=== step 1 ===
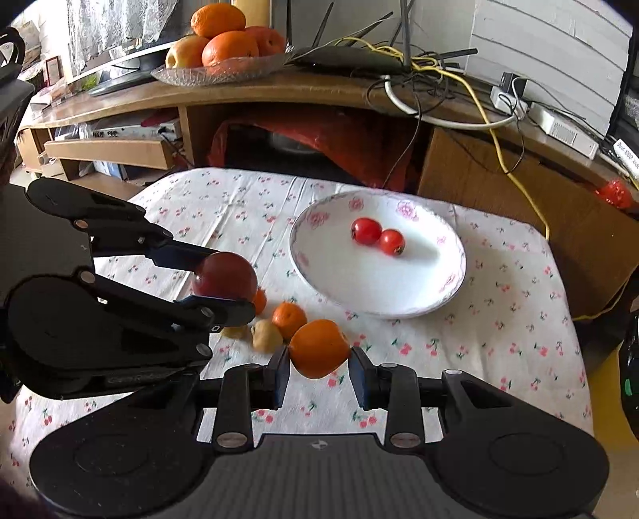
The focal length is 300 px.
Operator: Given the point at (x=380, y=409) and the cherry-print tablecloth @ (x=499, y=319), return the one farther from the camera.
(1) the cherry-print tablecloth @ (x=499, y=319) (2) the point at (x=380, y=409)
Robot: (1) the cherry-print tablecloth @ (x=499, y=319)
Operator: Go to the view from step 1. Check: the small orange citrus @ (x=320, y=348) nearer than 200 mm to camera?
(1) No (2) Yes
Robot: (2) Yes
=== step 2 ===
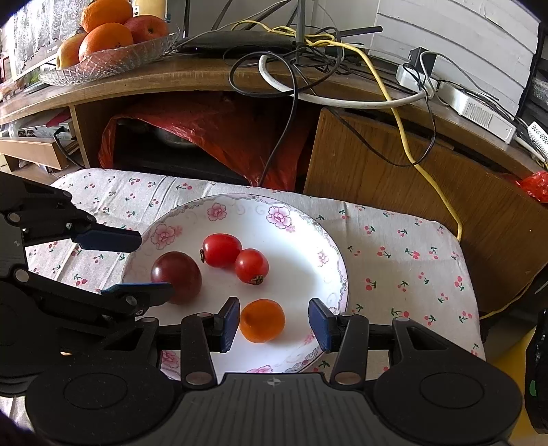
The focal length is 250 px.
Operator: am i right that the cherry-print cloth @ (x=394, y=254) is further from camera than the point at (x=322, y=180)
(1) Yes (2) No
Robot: (2) No
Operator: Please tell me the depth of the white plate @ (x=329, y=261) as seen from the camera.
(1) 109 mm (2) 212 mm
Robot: (2) 212 mm
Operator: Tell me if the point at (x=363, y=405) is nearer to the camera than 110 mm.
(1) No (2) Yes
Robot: (2) Yes
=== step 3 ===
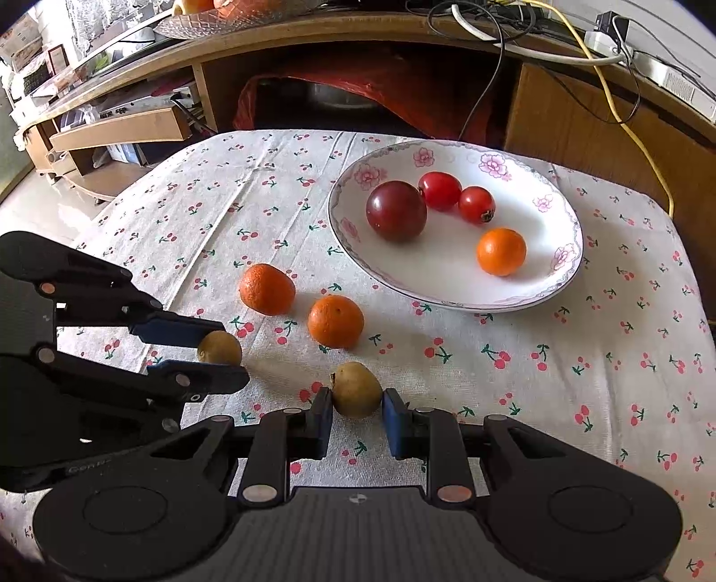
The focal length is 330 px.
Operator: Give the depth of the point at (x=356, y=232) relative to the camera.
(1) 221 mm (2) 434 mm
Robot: (1) 221 mm
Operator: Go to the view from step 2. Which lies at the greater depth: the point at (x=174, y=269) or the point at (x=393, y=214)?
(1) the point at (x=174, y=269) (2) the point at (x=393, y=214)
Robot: (2) the point at (x=393, y=214)
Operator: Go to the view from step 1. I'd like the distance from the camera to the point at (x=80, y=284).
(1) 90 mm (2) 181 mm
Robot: (1) 90 mm
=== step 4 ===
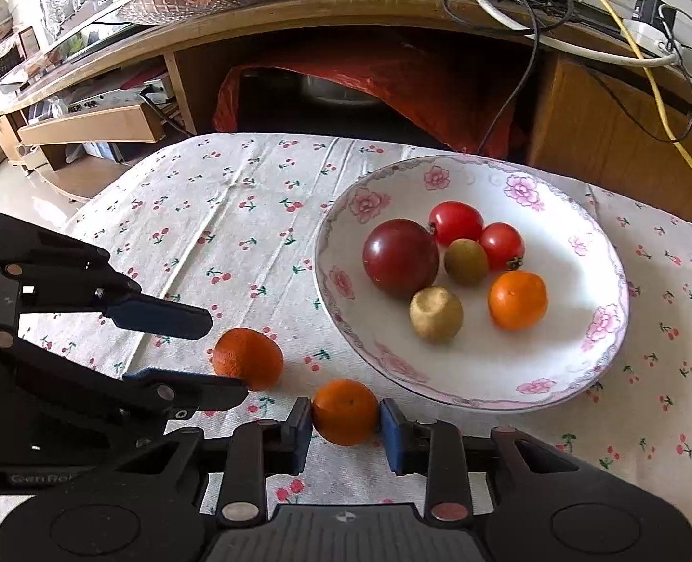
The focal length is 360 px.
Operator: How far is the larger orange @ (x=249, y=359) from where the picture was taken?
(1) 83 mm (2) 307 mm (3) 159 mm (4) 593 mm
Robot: (3) 159 mm
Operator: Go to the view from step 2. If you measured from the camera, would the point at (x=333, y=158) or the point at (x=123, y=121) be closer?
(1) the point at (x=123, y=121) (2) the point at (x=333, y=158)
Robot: (2) the point at (x=333, y=158)
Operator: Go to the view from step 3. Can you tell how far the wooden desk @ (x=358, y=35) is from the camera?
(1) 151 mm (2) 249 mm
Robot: (2) 249 mm
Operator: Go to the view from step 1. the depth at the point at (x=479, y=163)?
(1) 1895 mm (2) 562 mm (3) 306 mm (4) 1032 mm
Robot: (3) 306 mm
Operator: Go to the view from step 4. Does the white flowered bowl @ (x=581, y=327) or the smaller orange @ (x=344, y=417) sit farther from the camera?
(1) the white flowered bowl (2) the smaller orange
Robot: (1) the white flowered bowl
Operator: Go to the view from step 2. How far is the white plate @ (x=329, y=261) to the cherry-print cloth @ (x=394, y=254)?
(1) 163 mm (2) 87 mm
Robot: (2) 87 mm
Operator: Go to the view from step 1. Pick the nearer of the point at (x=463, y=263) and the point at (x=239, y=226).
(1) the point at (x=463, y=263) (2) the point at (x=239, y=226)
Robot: (1) the point at (x=463, y=263)
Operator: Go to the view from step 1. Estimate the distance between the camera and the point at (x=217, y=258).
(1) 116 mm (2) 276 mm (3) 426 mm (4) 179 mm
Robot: (4) 179 mm
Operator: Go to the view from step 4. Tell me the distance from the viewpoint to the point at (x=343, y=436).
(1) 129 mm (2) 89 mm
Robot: (1) 129 mm
